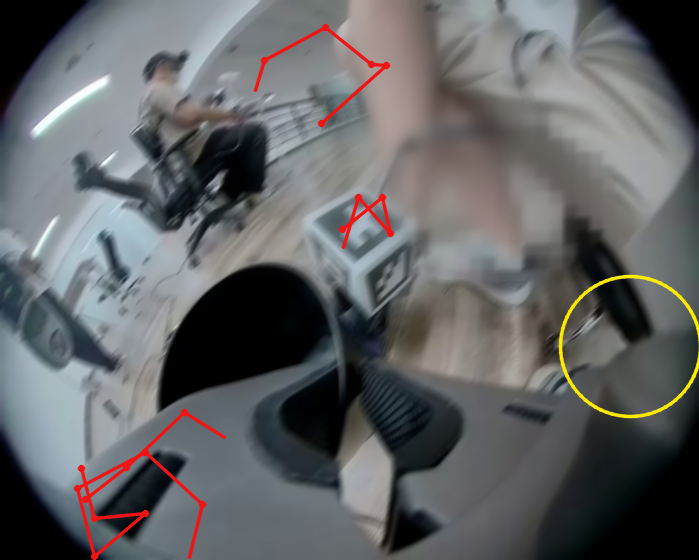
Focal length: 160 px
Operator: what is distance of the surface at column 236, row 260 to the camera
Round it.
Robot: 0.69 m
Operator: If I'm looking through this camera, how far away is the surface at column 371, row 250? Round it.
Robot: 0.11 m
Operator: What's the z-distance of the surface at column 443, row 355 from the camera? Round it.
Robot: 0.27 m
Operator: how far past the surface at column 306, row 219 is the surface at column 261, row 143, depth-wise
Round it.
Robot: 0.77 m
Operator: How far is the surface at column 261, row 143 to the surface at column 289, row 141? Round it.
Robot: 2.45 m
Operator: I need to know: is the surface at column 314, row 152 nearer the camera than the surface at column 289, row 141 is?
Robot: Yes
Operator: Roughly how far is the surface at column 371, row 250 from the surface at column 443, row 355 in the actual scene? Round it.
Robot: 0.28 m
